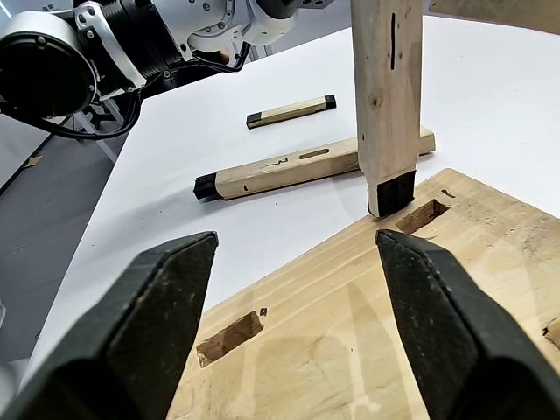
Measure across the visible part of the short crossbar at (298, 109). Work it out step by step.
True size ≈ 14.2 cm
Endpoints: (246, 123), (335, 100)
Apparent size = √((335 - 246)² + (123 - 100)²) = 92 px
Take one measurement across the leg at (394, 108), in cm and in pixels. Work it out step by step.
True size ≈ 3.6 cm
Endpoints: (356, 108), (419, 108)
Apparent size = 419 - 356 = 63 px
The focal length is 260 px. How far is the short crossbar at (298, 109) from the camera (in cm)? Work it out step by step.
Distance = focal length × true size / apparent size = 260 × 14.2 / 92 = 40.1 cm
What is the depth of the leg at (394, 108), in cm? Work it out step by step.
Distance = focal length × true size / apparent size = 260 × 3.6 / 63 = 14.9 cm
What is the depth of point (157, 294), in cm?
6.3
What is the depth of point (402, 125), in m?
0.161
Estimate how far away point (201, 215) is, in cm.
29.3
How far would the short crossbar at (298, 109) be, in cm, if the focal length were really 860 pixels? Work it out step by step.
Distance = focal length × true size / apparent size = 860 × 14.2 / 92 = 132.7 cm
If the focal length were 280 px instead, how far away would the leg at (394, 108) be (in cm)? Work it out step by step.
Distance = focal length × true size / apparent size = 280 × 3.6 / 63 = 16.0 cm
